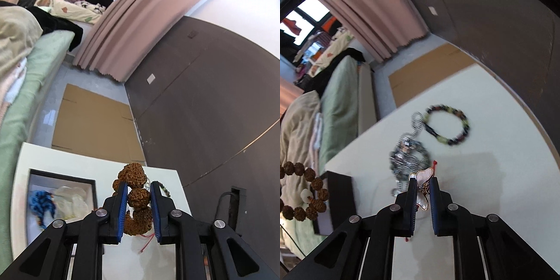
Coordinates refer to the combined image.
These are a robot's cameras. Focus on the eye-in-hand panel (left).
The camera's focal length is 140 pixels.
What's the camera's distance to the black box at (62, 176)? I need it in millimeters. 180 mm
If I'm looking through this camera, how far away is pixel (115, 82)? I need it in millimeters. 1638 mm
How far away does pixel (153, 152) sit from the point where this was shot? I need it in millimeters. 1062 mm
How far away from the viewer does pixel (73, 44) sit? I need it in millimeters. 918 mm
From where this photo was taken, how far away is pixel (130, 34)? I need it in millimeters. 1161 mm
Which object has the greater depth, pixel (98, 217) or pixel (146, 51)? pixel (146, 51)
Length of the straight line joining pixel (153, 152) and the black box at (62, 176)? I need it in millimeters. 908 mm
